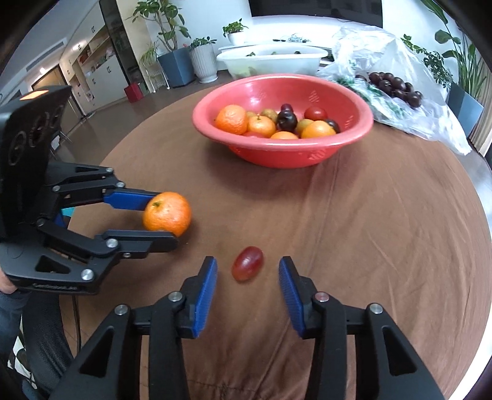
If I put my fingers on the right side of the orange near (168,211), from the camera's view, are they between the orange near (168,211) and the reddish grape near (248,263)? yes
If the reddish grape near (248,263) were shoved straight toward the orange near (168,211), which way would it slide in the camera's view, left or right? left
